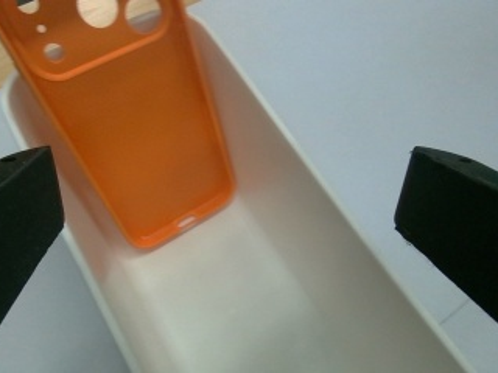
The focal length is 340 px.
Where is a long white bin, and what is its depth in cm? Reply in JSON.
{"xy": [268, 294], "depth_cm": 20.3}
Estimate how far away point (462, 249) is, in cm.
7.4
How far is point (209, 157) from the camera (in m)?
0.20
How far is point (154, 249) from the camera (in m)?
0.21
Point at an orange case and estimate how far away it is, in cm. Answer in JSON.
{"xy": [120, 90], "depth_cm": 15.8}
